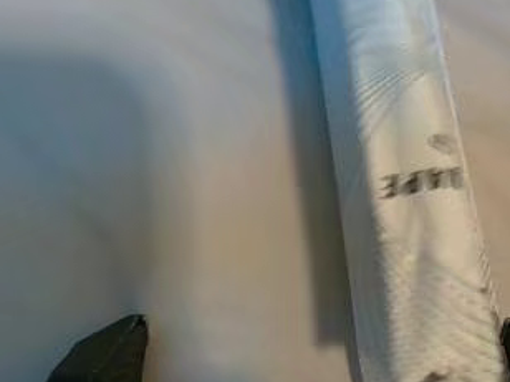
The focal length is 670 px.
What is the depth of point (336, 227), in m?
0.116
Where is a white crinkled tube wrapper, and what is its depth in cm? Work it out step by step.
Location: (396, 169)
Opposite edges: (335, 170), (460, 148)
Size in pixels = √((460 − 335)² + (170 − 148)²) = 127 px
Actual size ≈ 1.9 cm
Distance from the camera = focal length × actual size / size in pixels = 670 × 1.9 / 127 = 10.0 cm
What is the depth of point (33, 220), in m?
0.105
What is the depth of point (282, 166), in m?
0.117
